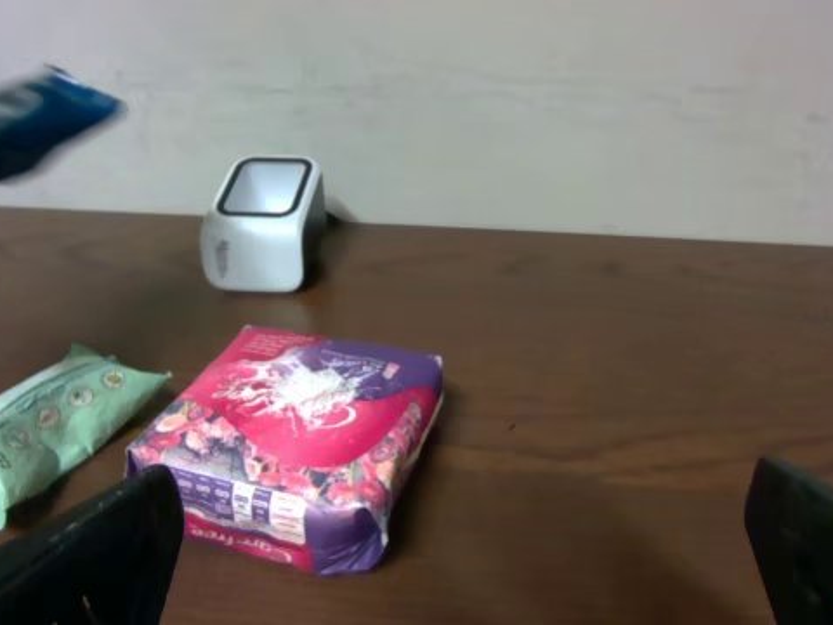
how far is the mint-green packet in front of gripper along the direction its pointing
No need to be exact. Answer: 17 cm
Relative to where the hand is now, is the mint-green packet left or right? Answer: Left
